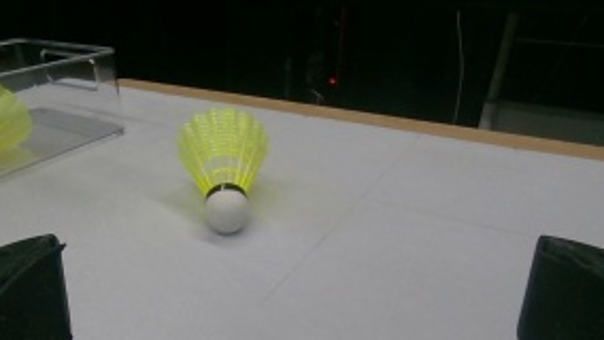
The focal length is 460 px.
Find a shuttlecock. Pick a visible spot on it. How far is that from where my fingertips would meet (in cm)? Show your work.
Where the fingertips would meet: pixel (290, 264), depth: about 11.2 cm
Shuttlecock: pixel (222, 141), depth: about 29.7 cm
Forward = object depth - fingertip depth = 29.7 - 11.2 = 18.5 cm
Right of the fingertips: about -2.9 cm
Down from the fingertips: about -6.8 cm
Total distance = sqrt(forward^2 + right^2 + down^2) = sqrt(18.5^2 + (-2.9)^2 + (-6.8)^2) = 19.9 cm
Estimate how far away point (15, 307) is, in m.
0.070
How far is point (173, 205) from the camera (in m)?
0.320
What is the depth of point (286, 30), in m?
1.552
